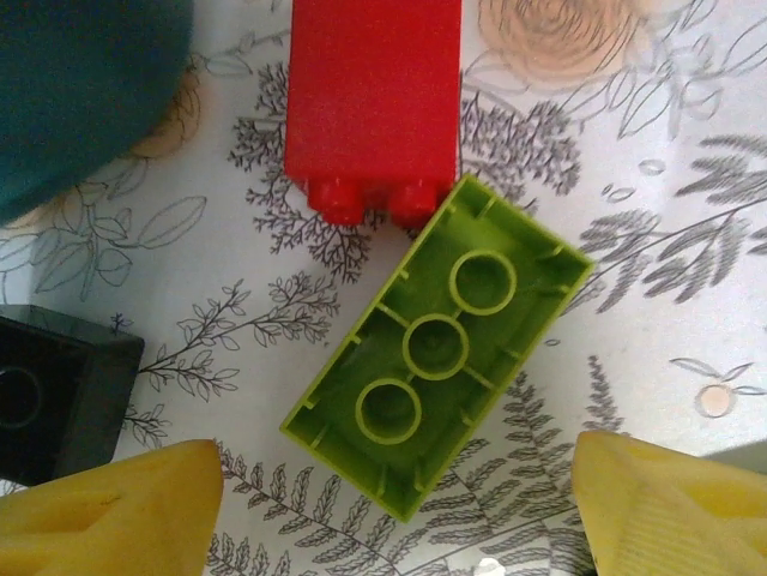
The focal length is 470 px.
Operator: After rotating the image 360 degrees, is the upside-down lime green lego @ [438, 348] on the left or right of the black lego @ [54, 389]?
Robot: Right.
Operator: If the image were displayed upside down on a monitor, which of the red lego @ [374, 101] or the black lego @ [54, 389] would a viewer see further down the screen?
Robot: The red lego.
Operator: If the red lego @ [374, 101] were packed so it is in the same image column as the black lego @ [54, 389], would that mean pushing it left?
Robot: Yes.
Operator: If you slide a card upward over the picture from the bottom, which of the red lego @ [374, 101] or the black lego @ [54, 389] disappears later?
Robot: The red lego.
